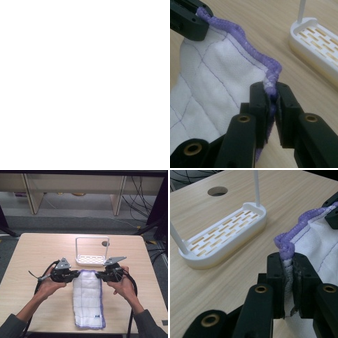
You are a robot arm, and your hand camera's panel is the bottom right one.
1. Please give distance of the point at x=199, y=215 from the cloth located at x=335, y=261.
11.4 in.
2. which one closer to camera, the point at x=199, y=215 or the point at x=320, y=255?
The point at x=320, y=255.
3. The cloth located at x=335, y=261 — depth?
4.8 in.
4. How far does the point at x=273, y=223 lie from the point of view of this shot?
11.8 in.
